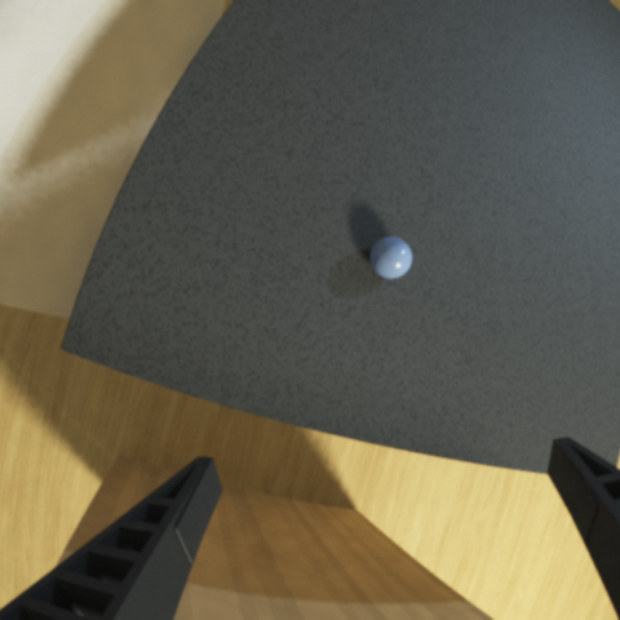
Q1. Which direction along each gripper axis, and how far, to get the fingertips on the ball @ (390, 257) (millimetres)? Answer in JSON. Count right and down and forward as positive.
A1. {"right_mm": 16, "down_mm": -12, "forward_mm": 288}

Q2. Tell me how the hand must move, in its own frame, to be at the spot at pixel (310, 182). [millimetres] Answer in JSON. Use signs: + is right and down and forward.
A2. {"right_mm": -61, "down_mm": -82, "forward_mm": 323}

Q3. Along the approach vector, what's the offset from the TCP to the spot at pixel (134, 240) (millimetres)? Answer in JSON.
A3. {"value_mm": 237}

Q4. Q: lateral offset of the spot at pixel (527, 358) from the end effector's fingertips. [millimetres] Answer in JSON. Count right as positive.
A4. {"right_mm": 191}

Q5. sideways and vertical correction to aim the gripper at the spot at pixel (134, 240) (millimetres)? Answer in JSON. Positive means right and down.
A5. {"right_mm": -208, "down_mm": -40}

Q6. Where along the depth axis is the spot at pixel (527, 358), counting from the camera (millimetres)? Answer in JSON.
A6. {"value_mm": 493}

